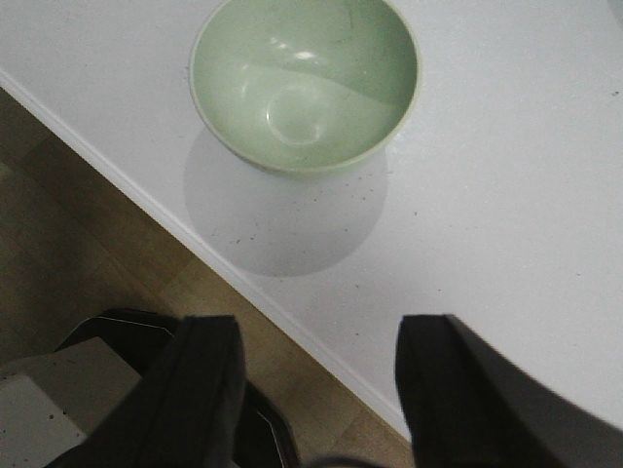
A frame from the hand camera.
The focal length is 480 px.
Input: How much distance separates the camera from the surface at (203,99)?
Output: 27.2 centimeters
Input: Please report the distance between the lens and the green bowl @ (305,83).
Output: 33.3 centimeters
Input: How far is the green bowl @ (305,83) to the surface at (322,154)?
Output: 5.5 centimeters
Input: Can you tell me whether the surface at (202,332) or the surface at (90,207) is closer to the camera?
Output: the surface at (202,332)
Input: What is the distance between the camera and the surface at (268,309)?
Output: 30.0 centimeters
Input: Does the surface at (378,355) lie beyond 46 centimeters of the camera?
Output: nope
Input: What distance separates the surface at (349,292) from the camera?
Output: 30.2 centimeters
